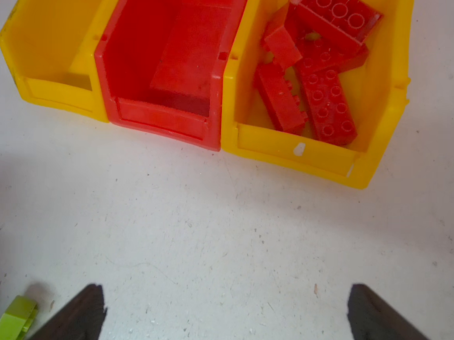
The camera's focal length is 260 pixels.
Q1. Would taping a card over the left half of the image leave the red lego brick @ x=330, y=10 mostly uncovered?
A1. yes

Q2. Suppose the robot wants the red lego brick @ x=330, y=10 to leave its view as fast as possible. Should it rotate the camera right or left?
A2. left

